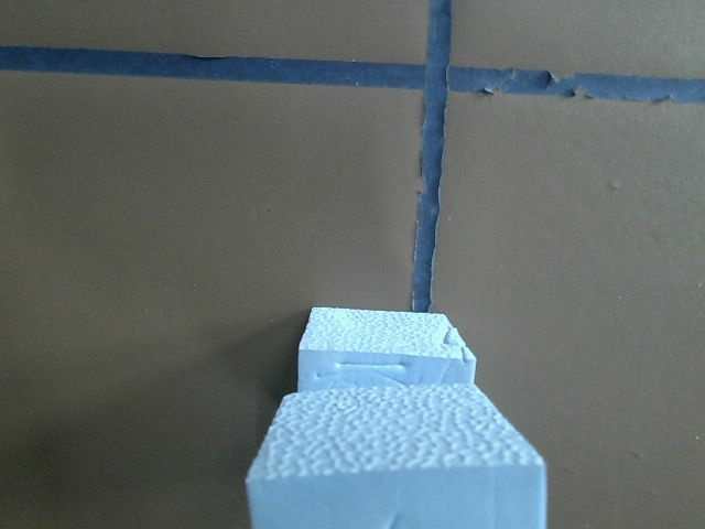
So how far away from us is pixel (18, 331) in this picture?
Estimated at 22.8cm.
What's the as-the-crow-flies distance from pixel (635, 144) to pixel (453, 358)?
roughly 13.0cm
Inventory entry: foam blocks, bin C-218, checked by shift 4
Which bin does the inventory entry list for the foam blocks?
Bin C-218
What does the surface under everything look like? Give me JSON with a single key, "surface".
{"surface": "flat, plain brown surface"}
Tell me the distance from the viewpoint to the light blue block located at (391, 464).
10.8cm from the camera.
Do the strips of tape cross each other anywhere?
Yes, they cross.
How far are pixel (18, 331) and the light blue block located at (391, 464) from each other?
About 19.8cm.
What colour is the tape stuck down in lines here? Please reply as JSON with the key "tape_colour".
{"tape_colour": "dark blue"}
